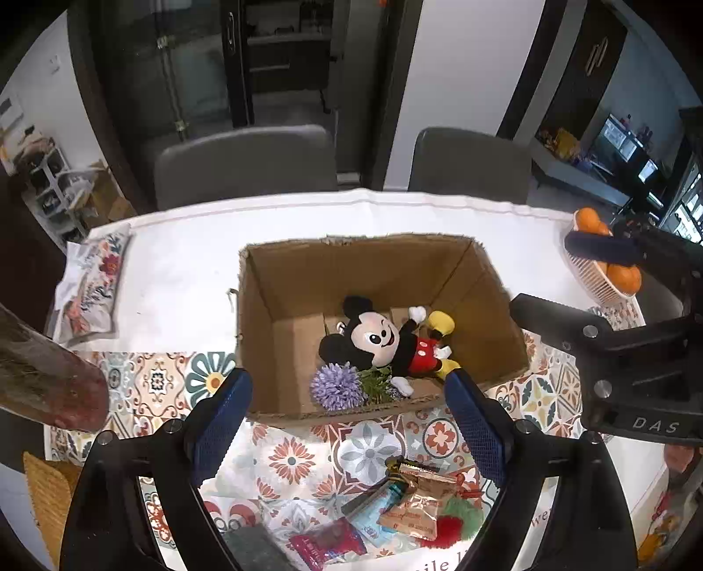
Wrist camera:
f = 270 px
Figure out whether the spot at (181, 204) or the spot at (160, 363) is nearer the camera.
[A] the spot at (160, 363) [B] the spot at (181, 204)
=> A
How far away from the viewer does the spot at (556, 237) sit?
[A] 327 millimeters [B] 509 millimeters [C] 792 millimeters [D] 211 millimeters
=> B
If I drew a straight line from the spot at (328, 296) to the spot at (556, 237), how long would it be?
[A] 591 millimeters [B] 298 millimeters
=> A
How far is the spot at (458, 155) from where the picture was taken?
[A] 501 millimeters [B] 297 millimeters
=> A
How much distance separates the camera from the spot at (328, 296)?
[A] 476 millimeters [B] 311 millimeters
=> B
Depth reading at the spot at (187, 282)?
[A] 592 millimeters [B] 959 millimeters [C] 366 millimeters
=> C
